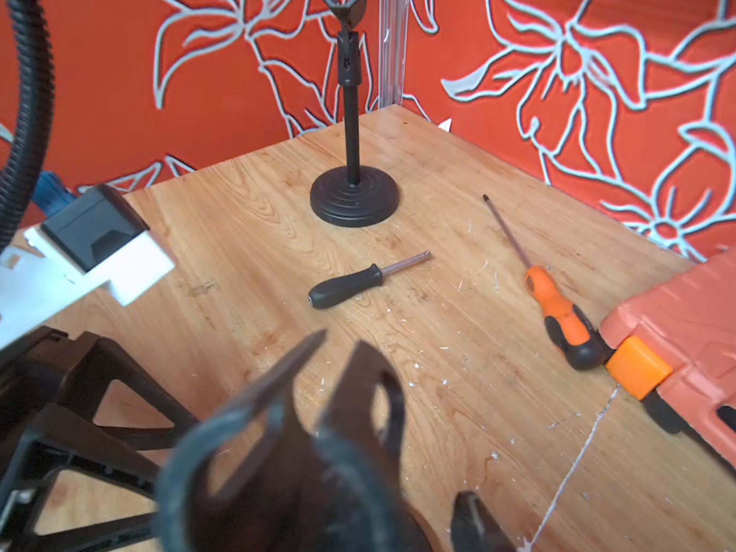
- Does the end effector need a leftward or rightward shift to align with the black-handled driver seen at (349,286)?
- left
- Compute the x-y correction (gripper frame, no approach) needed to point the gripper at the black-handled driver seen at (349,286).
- 28 mm left, 56 mm down
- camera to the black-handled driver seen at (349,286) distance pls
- 361 mm
